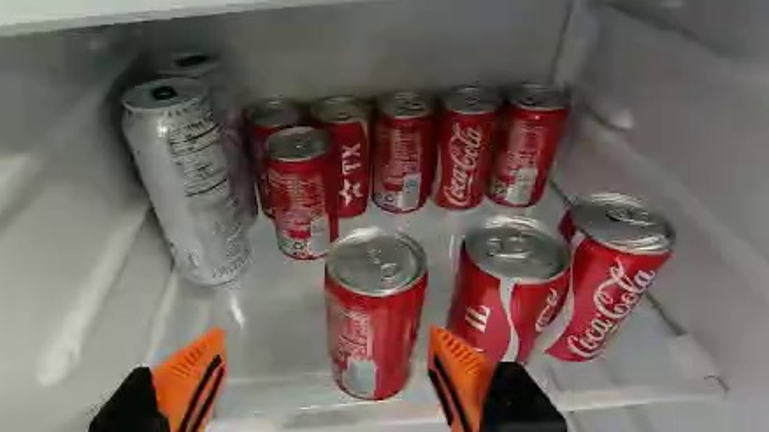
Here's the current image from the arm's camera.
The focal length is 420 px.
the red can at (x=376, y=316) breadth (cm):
5
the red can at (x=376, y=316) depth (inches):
9
